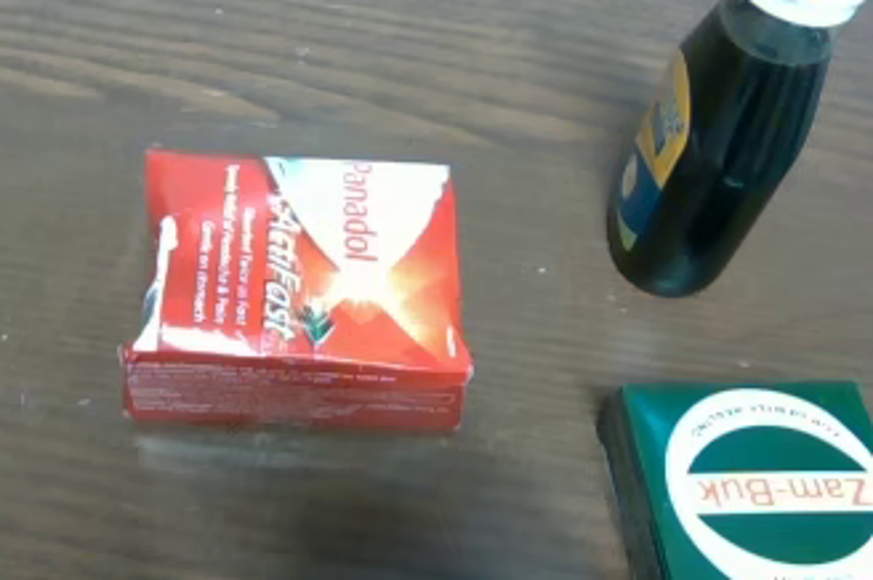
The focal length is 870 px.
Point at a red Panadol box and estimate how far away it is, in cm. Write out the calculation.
Location: (302, 333)
Edge pixels: (153, 285), (459, 299)
Apparent span = √((459 − 153)² + (299 − 285)²) = 306 px
Real span ≈ 7.6 cm
Depth = focal length × real span / apparent span = 870 × 7.6 / 306 = 21.6 cm
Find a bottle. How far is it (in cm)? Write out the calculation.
Location: (727, 123)
Edge pixels: (678, 49), (814, 117)
Apparent span = √((814 − 678)² + (117 − 49)²) = 152 px
Real span ≈ 3.8 cm
Depth = focal length × real span / apparent span = 870 × 3.8 / 152 = 21.8 cm
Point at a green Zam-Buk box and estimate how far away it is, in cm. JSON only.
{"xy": [767, 525], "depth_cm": 19.7}
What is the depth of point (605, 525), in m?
0.22
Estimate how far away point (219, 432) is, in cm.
22.8
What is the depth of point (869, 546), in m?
0.20
